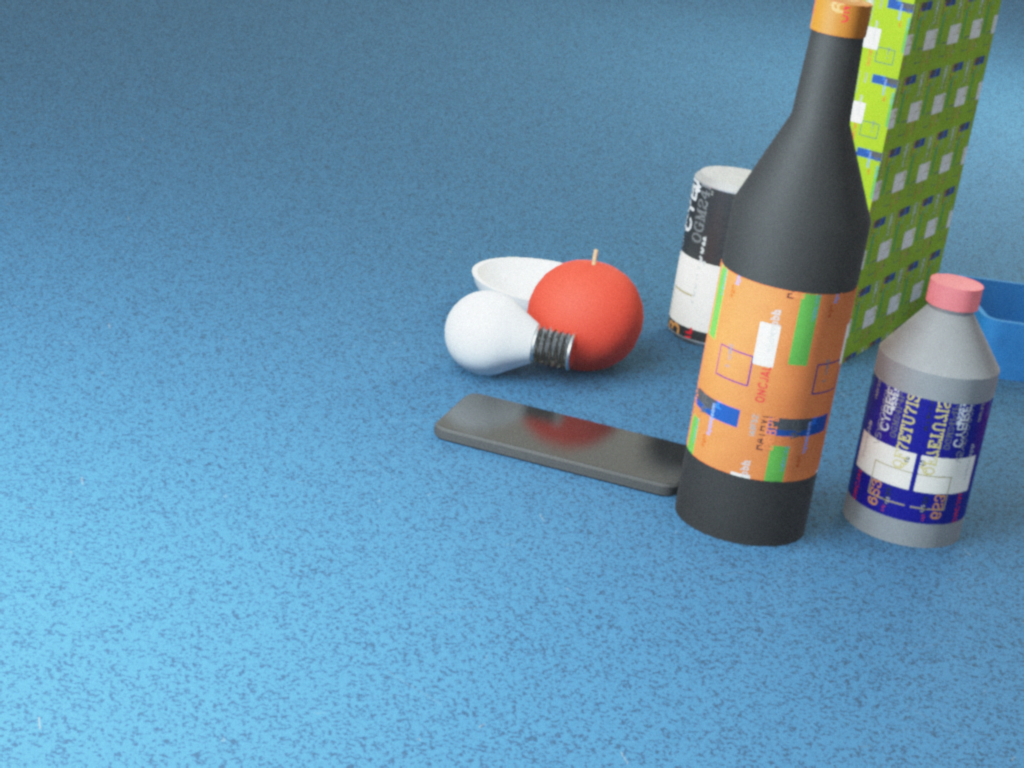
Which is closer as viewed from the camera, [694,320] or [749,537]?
[749,537]

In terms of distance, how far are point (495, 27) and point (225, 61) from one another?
0.539 m

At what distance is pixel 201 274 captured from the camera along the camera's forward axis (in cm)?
142.3

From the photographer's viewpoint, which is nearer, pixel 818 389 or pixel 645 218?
pixel 818 389

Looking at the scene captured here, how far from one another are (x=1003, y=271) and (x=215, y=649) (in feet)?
3.467

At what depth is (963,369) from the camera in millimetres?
1110

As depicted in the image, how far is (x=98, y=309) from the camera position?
132.1 cm

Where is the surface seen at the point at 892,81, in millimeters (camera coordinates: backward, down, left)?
(-1364, -208, -262)

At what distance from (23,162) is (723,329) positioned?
0.768 m

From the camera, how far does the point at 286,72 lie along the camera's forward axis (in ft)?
6.936

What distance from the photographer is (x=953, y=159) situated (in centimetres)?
153.5

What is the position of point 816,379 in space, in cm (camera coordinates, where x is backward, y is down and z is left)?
(-108.2, -0.2, -16.6)

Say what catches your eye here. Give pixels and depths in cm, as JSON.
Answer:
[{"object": "bulb", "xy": [503, 336], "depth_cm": 128.0}, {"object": "bottle", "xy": [782, 307], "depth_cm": 106.3}]

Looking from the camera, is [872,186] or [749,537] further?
[872,186]

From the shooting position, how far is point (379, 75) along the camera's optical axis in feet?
7.121

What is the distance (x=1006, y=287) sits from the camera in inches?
61.48

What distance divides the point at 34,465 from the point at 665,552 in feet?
1.135

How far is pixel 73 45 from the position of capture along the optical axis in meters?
2.085
